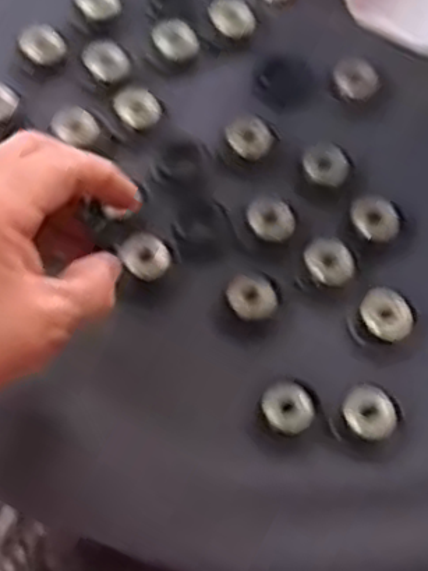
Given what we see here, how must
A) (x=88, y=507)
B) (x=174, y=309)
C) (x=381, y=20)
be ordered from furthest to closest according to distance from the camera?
(x=381, y=20) → (x=174, y=309) → (x=88, y=507)

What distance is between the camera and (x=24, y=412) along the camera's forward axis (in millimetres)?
400

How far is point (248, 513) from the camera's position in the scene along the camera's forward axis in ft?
1.264

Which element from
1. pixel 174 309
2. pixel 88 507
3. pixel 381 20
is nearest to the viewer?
pixel 88 507

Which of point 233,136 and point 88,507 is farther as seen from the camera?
point 233,136

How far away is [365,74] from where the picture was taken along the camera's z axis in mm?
491

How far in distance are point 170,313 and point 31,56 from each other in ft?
0.582

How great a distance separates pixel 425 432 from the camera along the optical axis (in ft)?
1.282

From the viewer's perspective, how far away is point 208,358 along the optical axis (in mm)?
421

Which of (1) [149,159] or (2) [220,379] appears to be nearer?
(2) [220,379]

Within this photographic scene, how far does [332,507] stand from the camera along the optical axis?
38.2 cm

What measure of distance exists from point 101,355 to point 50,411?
0.117 feet

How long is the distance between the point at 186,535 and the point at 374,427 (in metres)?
0.097

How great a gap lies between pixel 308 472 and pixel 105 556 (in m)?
0.131

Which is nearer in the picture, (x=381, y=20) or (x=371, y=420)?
(x=371, y=420)

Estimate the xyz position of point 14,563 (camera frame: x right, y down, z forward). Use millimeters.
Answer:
(-104, 145, 446)

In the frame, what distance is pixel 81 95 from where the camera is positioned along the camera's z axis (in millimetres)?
513

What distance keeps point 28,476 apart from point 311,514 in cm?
12.8

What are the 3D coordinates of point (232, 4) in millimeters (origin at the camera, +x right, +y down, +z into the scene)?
(10, -153, 510)

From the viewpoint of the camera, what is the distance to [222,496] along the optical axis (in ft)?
1.279

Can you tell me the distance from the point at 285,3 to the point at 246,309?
0.205 metres

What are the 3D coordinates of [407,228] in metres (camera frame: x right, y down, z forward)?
(0.097, -0.028, 0.447)

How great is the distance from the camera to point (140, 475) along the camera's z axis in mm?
395
